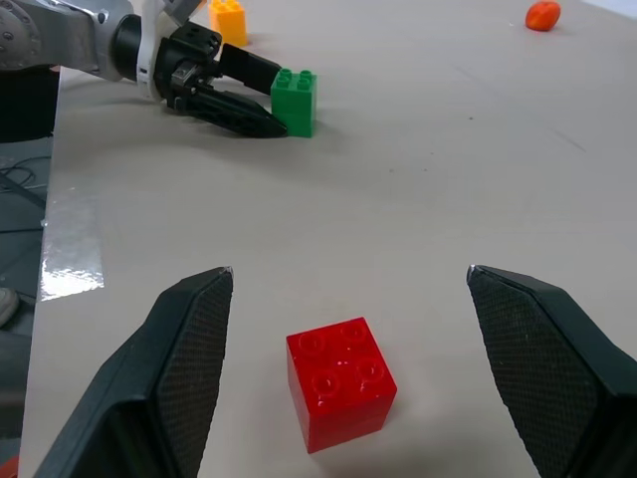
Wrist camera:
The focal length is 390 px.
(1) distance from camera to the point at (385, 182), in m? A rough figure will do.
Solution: 0.27 m
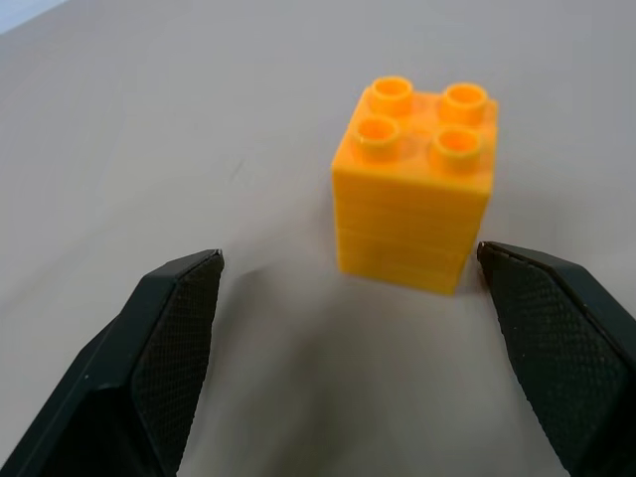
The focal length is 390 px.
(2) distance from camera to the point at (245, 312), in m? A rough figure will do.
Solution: 0.10 m
